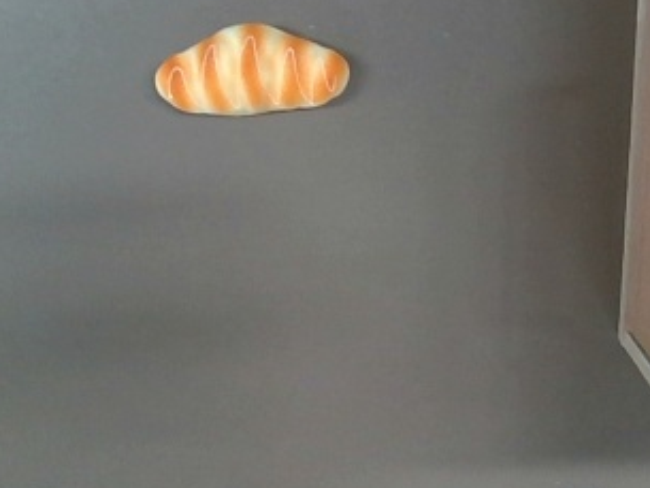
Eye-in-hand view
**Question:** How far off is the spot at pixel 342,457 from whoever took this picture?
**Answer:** approximately 67.6 centimeters

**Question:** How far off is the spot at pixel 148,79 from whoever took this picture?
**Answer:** approximately 61.5 centimeters

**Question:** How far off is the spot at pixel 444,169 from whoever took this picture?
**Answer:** approximately 61.0 centimeters

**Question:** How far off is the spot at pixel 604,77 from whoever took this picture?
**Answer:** approximately 58.2 centimeters

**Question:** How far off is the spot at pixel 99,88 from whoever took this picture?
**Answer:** approximately 62.0 centimeters

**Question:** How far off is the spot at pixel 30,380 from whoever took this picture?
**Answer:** approximately 68.4 centimeters

